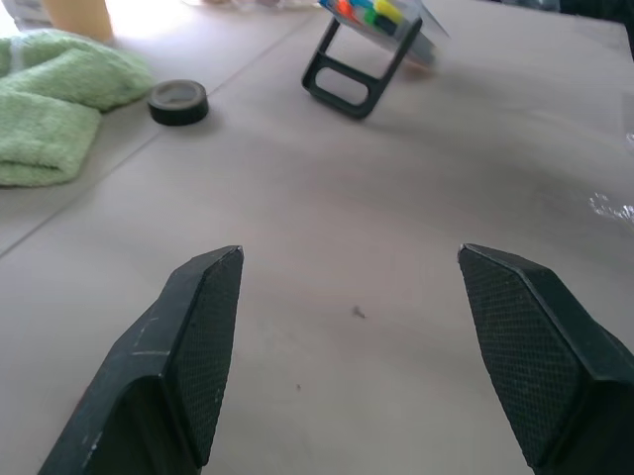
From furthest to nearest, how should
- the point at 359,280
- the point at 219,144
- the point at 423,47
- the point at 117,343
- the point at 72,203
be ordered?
the point at 423,47
the point at 219,144
the point at 72,203
the point at 359,280
the point at 117,343

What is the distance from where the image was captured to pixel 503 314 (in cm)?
8.0

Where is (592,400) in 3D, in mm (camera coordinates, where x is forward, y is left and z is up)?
(57, -41, -24)

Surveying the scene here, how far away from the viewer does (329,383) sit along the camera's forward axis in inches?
7.36

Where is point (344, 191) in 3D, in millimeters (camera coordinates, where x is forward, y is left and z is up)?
(278, -19, 34)

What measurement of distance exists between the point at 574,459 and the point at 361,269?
0.17m

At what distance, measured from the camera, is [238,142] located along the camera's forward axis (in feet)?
1.03

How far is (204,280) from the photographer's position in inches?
2.89

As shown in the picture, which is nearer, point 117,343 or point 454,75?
point 117,343

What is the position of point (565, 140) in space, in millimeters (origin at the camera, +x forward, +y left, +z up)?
(331, -212, 85)

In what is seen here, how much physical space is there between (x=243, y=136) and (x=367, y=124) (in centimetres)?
10.6

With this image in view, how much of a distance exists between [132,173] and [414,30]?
24.1cm

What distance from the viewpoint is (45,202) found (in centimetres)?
26.3

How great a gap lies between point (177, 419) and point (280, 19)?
534 mm

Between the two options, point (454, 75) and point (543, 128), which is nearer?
point (543, 128)

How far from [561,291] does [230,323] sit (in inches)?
2.62

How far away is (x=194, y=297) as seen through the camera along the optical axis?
68 millimetres

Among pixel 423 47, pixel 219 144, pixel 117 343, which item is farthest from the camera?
pixel 423 47

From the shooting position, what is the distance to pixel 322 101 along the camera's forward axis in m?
0.36

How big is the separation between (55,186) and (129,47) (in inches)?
9.15

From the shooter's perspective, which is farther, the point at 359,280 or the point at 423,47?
the point at 423,47

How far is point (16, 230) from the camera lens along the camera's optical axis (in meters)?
0.24

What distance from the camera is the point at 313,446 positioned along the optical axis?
16.7cm
